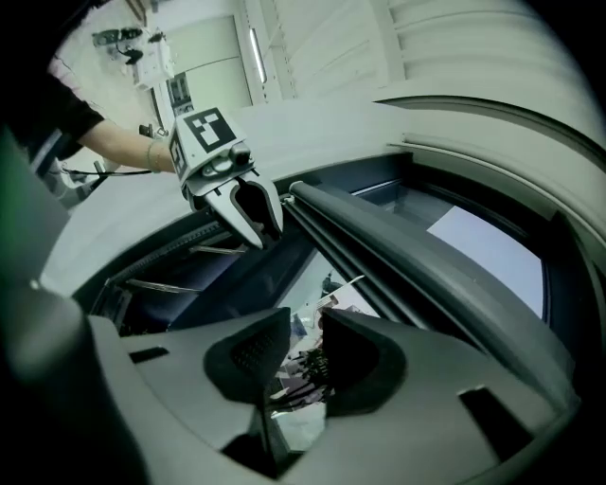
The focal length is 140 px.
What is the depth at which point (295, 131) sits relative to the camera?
1.264 feet

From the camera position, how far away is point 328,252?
0.22 m

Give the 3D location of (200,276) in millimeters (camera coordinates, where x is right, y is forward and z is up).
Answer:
(-365, 430, -132)

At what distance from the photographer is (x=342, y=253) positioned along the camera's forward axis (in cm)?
20.1

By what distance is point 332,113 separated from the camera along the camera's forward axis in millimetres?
389

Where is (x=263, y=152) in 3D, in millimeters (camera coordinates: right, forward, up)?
(-121, 384, 261)

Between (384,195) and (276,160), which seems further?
(384,195)

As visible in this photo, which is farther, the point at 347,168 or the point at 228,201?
the point at 347,168

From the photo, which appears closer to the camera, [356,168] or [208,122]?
[208,122]

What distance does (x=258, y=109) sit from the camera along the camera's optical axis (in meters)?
0.31

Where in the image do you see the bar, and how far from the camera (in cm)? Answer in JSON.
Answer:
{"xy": [406, 255], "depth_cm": 14.0}

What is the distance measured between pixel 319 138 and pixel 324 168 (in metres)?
0.10

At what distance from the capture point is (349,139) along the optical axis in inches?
18.39

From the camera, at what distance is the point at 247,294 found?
0.53 metres

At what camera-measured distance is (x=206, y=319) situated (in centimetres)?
50.6

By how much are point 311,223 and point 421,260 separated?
7.81 inches

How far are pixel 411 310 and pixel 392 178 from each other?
70.7 cm

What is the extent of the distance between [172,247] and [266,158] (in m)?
0.39
